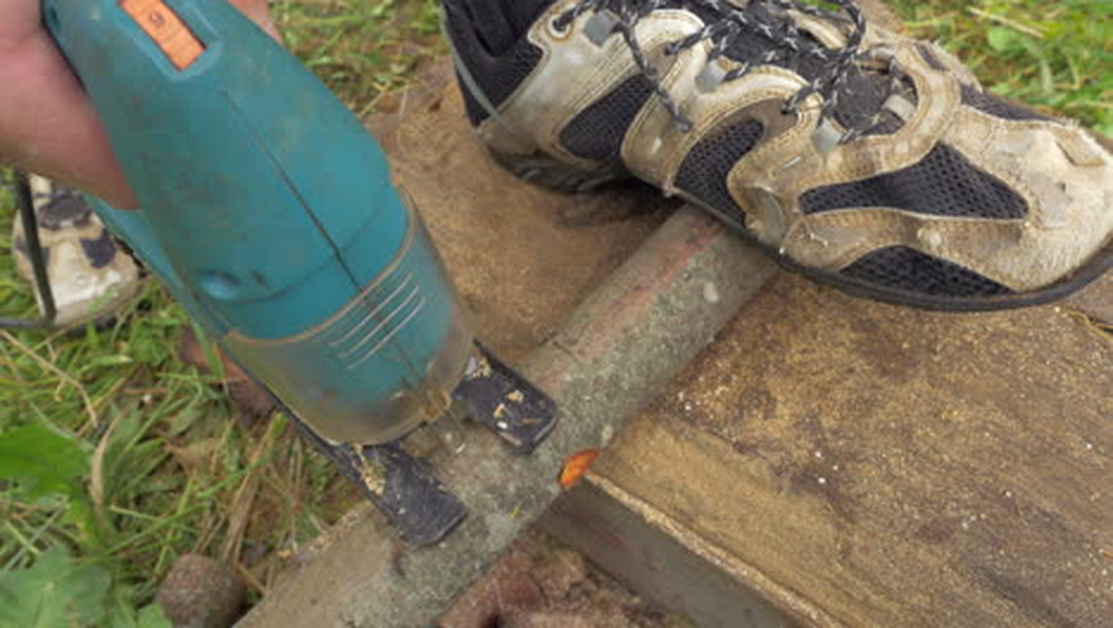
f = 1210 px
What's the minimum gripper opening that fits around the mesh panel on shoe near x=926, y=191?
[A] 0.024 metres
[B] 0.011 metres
[A] 0.024 metres
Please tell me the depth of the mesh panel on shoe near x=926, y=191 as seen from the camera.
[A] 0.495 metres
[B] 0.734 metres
[A] 0.495 metres
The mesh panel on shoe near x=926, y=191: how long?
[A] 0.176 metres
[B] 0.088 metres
[B] 0.088 metres
